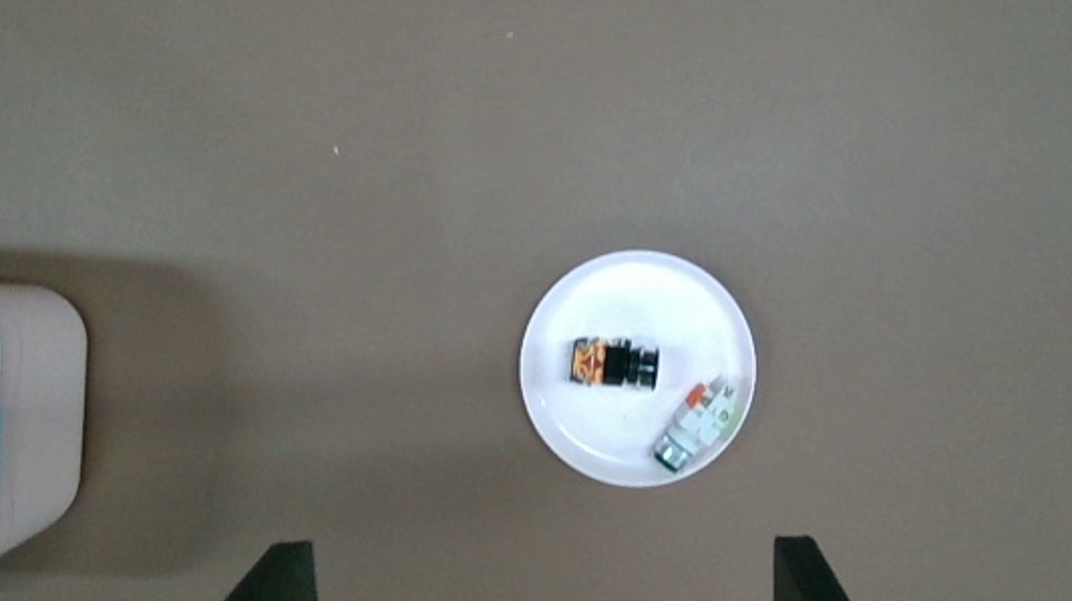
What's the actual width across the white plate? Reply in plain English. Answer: Looks like 7.2 inches.
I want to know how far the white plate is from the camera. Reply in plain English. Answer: The white plate sits about 24.5 inches away.
